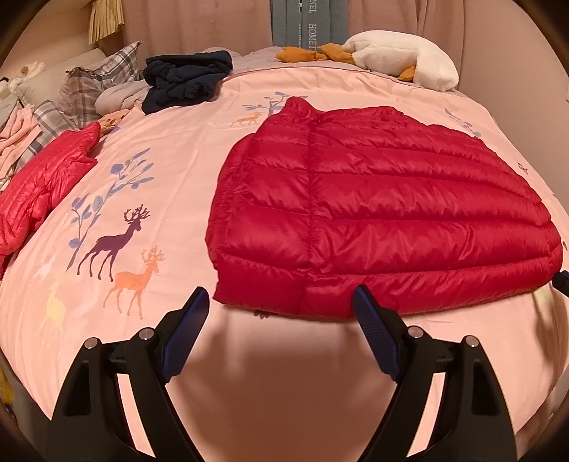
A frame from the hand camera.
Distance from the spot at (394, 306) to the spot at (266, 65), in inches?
Somewhere around 33 inches.

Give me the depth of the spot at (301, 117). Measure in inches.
Looks like 9 inches.

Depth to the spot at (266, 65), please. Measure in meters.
0.64 meters or so.

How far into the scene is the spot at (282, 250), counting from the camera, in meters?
The spot at (282, 250) sits about 0.13 meters away.

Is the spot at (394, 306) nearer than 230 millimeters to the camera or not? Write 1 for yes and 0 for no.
1

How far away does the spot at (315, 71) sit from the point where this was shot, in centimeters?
Somewhere near 52 centimeters.

